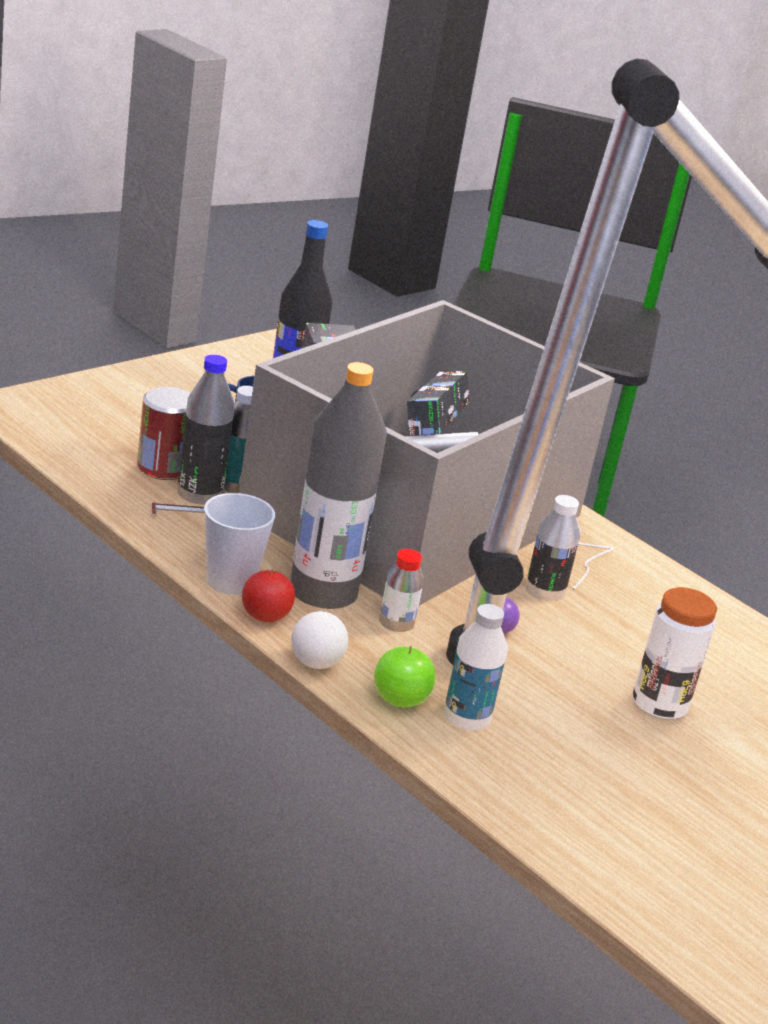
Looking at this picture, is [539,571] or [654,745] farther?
[539,571]

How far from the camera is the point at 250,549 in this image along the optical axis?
198.7 centimetres

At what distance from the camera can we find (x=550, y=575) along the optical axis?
211.0 cm

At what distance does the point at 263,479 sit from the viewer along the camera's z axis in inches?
84.59

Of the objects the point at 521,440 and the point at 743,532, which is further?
the point at 743,532

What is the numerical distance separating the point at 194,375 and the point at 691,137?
1.075 m

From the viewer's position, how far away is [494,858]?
1.714 meters

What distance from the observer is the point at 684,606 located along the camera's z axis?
187.9 centimetres

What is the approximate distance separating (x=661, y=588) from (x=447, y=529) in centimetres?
34.6

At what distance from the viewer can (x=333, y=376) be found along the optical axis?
222.5cm

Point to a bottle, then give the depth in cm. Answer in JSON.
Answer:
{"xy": [206, 434], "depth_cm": 215.0}

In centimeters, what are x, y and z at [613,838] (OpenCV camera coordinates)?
(24.4, 34.7, 173.6)

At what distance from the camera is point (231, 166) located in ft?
16.661

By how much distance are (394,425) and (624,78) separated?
0.857 meters

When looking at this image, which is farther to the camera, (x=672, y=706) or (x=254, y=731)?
(x=254, y=731)

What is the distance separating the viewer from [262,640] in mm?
1950

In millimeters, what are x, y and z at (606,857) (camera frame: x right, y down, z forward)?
(233, 361, 1708)

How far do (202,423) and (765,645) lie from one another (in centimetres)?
78.8
